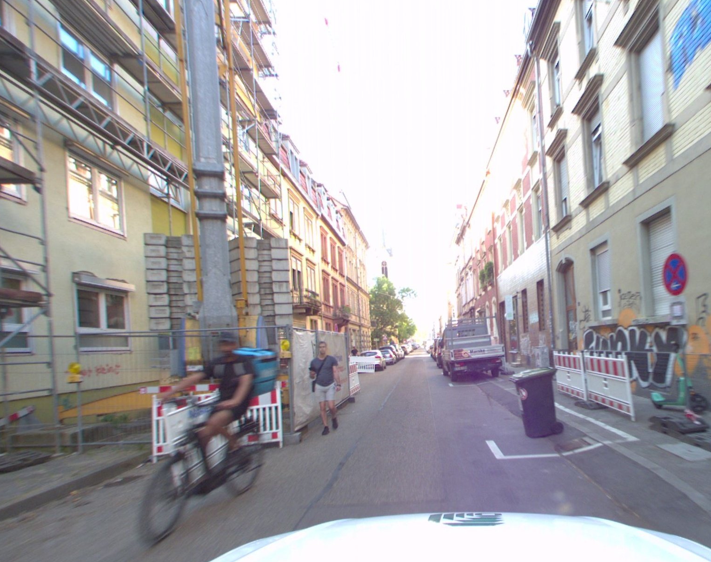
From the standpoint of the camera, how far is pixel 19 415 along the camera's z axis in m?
9.19

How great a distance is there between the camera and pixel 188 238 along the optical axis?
1233cm

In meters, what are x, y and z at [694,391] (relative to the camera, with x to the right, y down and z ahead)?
(5.56, 1.74, 6.23)

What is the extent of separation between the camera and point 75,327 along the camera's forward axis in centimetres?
1084

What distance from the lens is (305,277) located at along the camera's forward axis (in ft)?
99.2

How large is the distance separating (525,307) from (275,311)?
12.8 metres

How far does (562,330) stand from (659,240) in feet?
22.5

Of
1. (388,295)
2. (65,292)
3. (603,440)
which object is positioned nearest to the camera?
(603,440)

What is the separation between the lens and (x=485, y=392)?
12.6 metres

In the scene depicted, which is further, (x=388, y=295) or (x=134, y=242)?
(x=388, y=295)

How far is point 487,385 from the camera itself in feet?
46.3

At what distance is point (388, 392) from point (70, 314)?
804 cm

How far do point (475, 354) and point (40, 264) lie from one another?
40.5 ft

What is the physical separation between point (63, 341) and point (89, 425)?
2.32 m

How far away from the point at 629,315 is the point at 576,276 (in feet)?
12.2

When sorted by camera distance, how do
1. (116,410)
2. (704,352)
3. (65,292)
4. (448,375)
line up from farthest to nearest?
(448,375), (65,292), (116,410), (704,352)

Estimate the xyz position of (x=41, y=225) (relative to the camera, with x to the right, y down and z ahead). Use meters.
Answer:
(-5.71, -0.91, 10.42)

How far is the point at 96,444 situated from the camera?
8576 mm

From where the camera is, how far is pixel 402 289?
7411cm

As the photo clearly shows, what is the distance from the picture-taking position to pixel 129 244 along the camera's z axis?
42.7 feet

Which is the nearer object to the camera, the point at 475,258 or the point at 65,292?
the point at 65,292

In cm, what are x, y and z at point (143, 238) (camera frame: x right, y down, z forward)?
(-468, -87, 1217)

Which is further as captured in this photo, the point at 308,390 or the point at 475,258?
the point at 475,258
